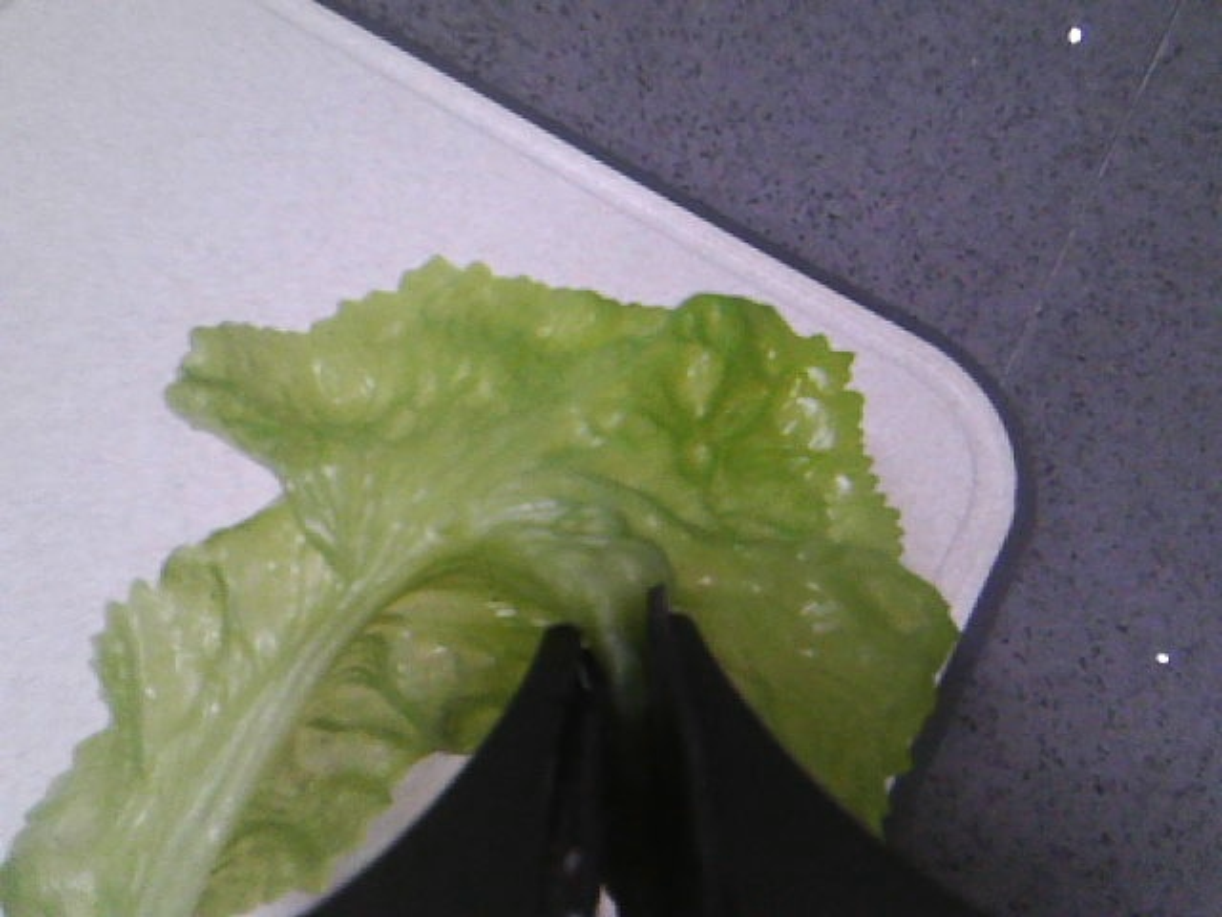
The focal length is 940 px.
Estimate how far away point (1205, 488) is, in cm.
23.2
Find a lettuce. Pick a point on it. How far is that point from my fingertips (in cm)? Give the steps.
Where the fingertips would meet: pixel (629, 694), depth ≈ 11.7 cm
Lettuce: pixel (503, 457), depth ≈ 13.8 cm
Ahead = object depth - fingertip depth = 13.8 - 11.7 = 2.1 cm
Right of the fingertips ≈ -1.8 cm
Down from the fingertips ≈ -2.9 cm
Straight-line distance = √(ahead² + right² + down²) = √(2.1² + (-1.8)² + (-2.9)²) = 4.0 cm
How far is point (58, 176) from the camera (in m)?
0.23
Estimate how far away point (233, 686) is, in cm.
13.9
